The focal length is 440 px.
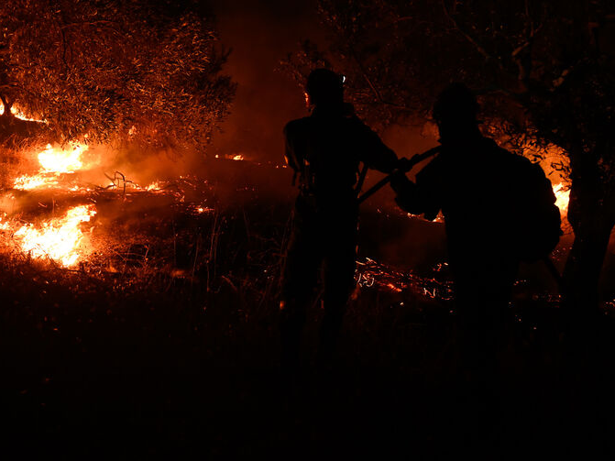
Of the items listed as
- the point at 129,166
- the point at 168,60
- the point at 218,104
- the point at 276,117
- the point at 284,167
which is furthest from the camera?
the point at 276,117

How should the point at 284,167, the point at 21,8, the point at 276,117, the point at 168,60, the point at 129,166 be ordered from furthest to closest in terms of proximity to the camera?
the point at 276,117, the point at 284,167, the point at 129,166, the point at 168,60, the point at 21,8

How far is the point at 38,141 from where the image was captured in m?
14.3

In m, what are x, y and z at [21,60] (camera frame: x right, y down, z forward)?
(-5.65, -3.35, 8.74)

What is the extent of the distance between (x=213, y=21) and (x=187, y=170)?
28.2 feet

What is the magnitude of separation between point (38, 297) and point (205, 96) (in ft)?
28.8

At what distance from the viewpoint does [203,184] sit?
719 inches

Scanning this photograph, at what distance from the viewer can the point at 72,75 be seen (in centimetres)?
857

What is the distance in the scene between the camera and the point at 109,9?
8.46 meters

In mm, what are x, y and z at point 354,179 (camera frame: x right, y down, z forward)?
(413, -452, 3850)

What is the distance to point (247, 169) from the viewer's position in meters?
21.7

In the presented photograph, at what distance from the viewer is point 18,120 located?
59.3 feet

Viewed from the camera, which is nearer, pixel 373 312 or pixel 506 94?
pixel 373 312

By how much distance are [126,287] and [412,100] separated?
7945mm

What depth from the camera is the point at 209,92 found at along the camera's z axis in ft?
42.1

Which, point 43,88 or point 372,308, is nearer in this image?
point 372,308

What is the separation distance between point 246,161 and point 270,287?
1874 centimetres

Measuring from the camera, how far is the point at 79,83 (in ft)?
28.3

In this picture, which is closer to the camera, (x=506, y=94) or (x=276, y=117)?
(x=506, y=94)

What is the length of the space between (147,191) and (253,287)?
10834 mm

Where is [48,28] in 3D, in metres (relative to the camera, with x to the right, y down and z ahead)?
(-4.79, -3.72, 8.15)

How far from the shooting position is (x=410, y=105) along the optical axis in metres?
10.5

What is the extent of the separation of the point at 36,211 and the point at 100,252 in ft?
15.9
